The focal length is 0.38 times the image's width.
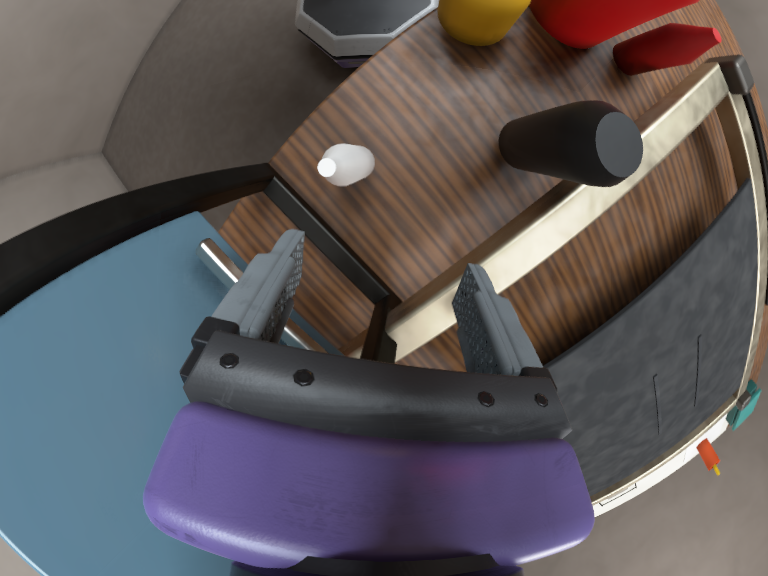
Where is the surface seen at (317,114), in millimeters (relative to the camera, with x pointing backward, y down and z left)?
(-317, -221, 85)

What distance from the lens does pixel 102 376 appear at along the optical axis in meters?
0.09

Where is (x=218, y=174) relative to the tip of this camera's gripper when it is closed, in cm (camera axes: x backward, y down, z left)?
(-9.1, -10.5, 16.7)

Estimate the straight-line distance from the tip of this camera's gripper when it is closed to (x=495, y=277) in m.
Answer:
0.17

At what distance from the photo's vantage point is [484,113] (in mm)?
295

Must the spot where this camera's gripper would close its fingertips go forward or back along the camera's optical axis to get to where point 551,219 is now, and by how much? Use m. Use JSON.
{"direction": "forward", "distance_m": 0.091}

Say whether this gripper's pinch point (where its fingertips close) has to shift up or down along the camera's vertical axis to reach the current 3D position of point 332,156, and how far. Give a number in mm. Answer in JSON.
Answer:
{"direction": "up", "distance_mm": 105}

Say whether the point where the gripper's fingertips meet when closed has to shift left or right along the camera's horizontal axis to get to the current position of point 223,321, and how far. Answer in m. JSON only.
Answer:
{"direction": "left", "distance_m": 0.047}

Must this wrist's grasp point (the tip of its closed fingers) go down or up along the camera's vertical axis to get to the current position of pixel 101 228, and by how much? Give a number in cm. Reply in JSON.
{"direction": "up", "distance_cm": 2.6}

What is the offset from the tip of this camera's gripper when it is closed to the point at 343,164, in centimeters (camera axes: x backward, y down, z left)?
(-8.8, -10.0, 3.6)

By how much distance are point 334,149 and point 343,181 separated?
33 millimetres

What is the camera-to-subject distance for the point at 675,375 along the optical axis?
0.976ft

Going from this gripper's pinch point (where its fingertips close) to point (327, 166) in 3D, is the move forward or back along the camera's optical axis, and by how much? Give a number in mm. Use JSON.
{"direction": "forward", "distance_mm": 72}

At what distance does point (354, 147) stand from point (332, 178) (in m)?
0.04

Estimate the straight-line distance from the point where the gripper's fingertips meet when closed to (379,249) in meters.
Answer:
0.24

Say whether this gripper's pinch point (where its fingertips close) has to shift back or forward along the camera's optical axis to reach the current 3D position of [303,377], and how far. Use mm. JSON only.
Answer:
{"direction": "back", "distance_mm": 94}

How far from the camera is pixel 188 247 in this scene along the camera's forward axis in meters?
0.18

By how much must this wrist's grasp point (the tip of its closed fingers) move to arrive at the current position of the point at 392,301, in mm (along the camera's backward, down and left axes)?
(-236, 28, -12)

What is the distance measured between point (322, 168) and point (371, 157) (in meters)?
0.12

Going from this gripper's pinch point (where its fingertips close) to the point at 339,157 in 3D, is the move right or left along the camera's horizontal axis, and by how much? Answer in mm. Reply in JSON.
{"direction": "left", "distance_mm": 39}
